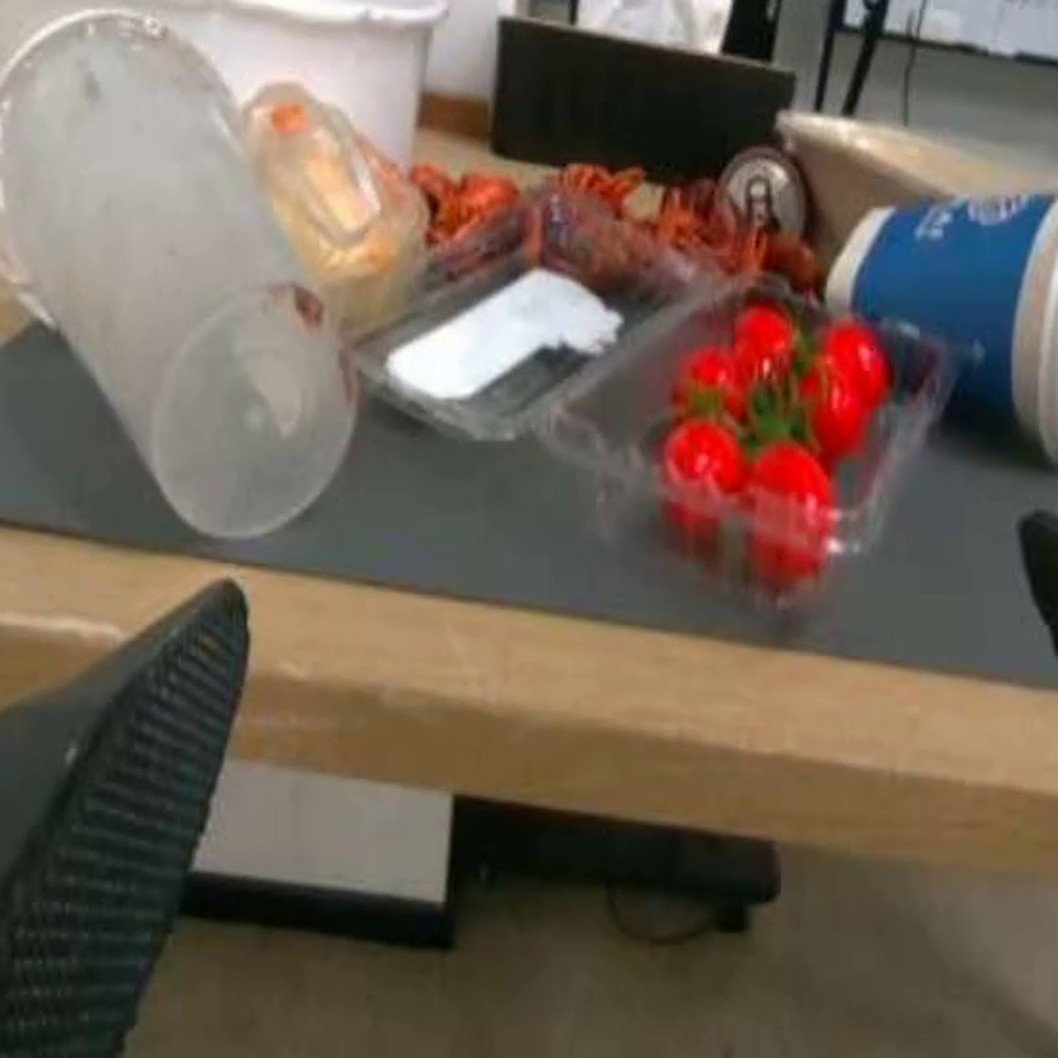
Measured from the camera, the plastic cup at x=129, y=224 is 9.5 inches away.
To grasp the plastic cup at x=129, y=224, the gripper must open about 2.8 inches.
